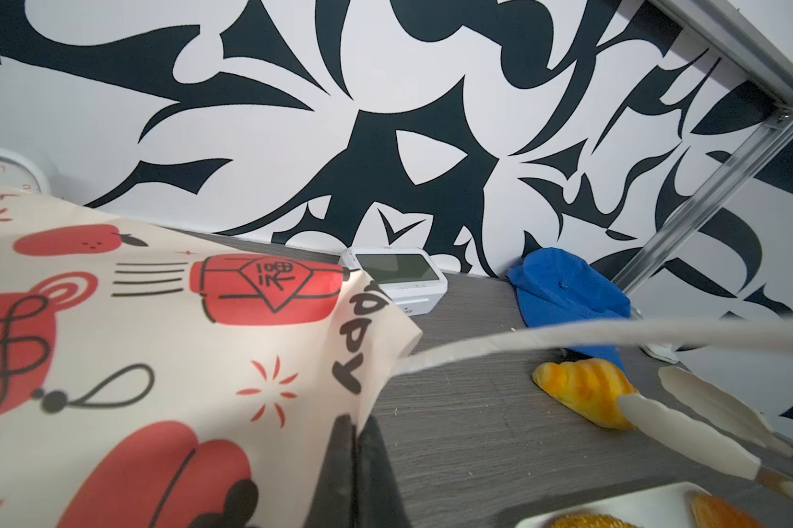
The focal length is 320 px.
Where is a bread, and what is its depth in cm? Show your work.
Pixel: (585, 384)
Edge pixels: (576, 412), (607, 361)
Size in the image = sqrt((607 - 576)^2 + (412 - 361)^2) = 60 px
True size: about 6.8 cm
Depth = focal length * true size / size in the image = 320 * 6.8 / 60 = 36.3 cm
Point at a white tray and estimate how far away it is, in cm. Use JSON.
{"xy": [658, 510], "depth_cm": 30.9}
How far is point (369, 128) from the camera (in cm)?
40.6
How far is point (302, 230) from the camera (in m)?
0.461
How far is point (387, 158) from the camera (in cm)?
43.4
